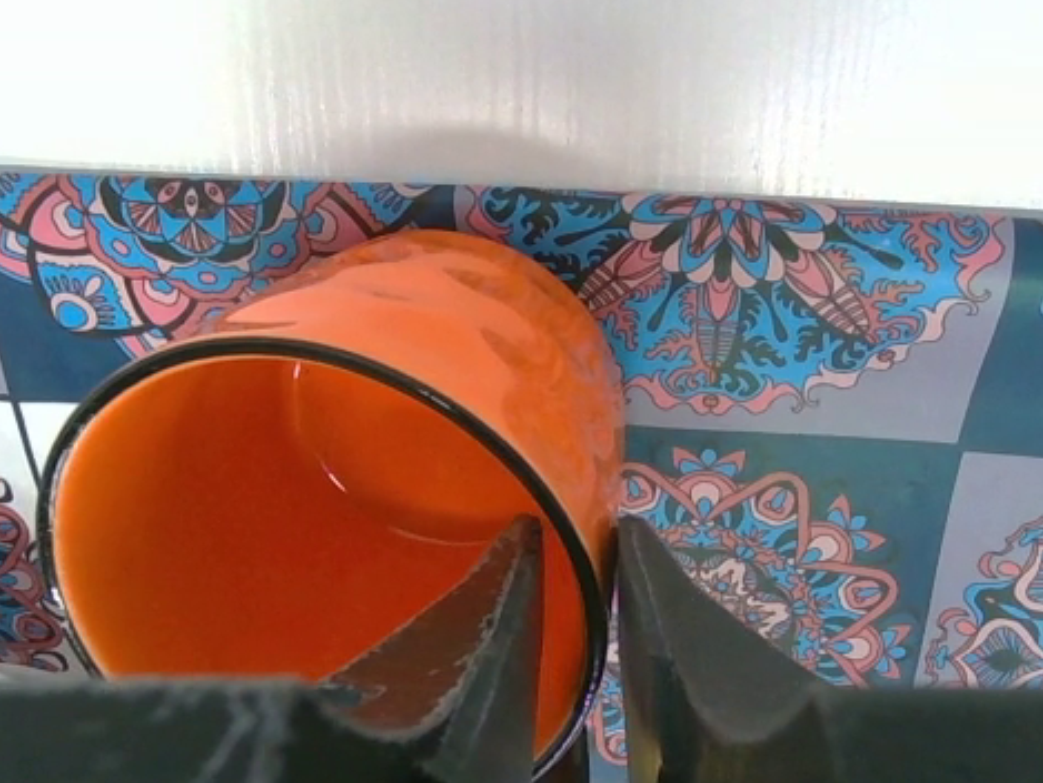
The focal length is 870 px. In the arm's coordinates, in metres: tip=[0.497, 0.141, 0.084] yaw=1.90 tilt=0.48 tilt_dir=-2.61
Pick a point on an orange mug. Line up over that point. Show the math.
Orange mug: at (285, 479)
Going straight down, the gripper lands at: (579, 531)
Error right in the picture: about -0.068 m
Error up in the picture: about -0.011 m, after correcting for the viewing angle (in raw pixels, the point is above the landing spot)
Picture right, in the arm's axes = (cos(yaw), sin(yaw)) = (cos(1.90), sin(1.90)) = (-0.323, 0.946)
Picture up, in the arm's axes = (-sin(yaw), cos(yaw)) = (-0.946, -0.323)
Move = error right * picture right + error up * picture up = -0.068 * (-0.323, 0.946) + (-0.011) * (-0.946, -0.323) = (0.032, -0.061) m
New position = tip + move = (0.497, 0.141) + (0.032, -0.061) = (0.529, 0.080) m
Distance to move = sqrt(0.032^2 + (-0.061)^2) = 0.069 m
Lined up before moving (within 0.02 m)? 0.069 >= 0.02, so no
